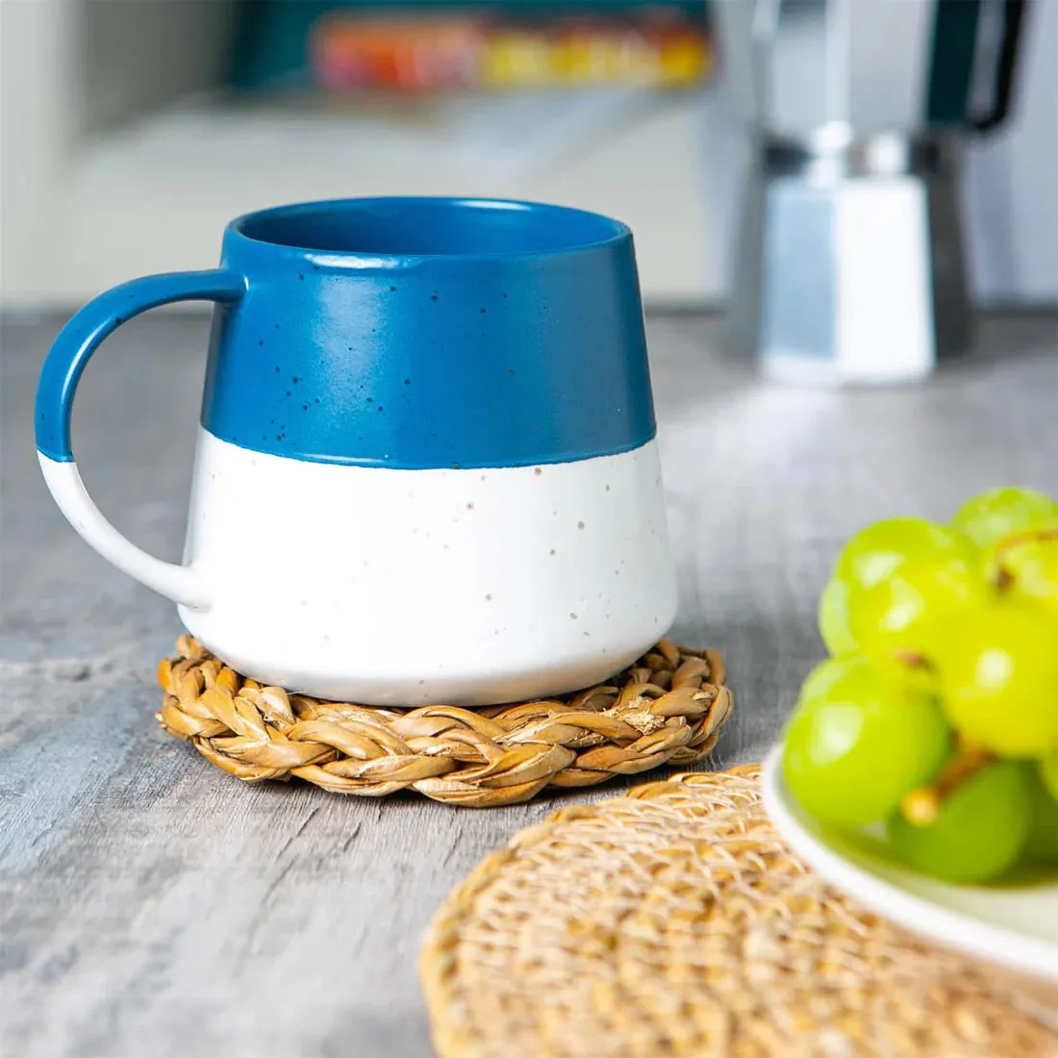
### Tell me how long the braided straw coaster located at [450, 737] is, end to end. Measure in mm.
108 millimetres

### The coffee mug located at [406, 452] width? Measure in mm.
121 millimetres

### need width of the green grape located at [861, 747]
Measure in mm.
23 millimetres

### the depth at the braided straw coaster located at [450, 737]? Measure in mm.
456 millimetres

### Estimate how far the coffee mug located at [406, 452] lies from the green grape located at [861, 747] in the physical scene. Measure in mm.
120 millimetres

